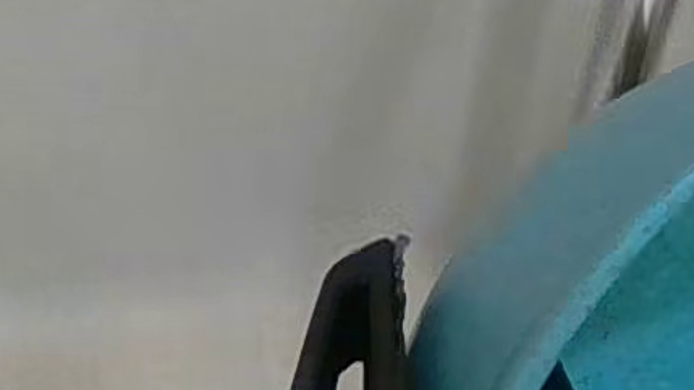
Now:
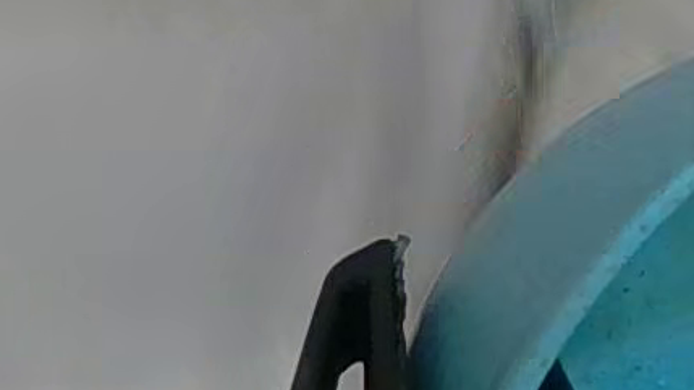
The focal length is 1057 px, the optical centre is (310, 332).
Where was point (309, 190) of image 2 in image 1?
[416, 53]
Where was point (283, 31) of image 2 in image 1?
out of view
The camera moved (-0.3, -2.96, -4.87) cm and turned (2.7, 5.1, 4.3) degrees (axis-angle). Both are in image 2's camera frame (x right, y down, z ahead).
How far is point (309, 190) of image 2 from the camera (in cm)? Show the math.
In image 1: (416, 53)
Lens distortion: small
With the camera's turn undone = (416, 53) rotated by (-2.7, -5.1, -4.3) degrees = (302, 103)
Disparity in y = 103 - 190 = -87 px
Pixels from centre = 103 - 332 = -229 px
Depth = (focal length * move down - pixels from centre * move ahead) / disparity = (1057 * (-2.96) - (-229) * (-4.87)) / (-87) = (-3128.72 - 1115.23) / (-87) = -4243.95 / (-87) = 48.8 cm
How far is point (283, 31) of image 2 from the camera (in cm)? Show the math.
In image 1: out of view, so can't triangulate
Depth ≈ 44.0 cm
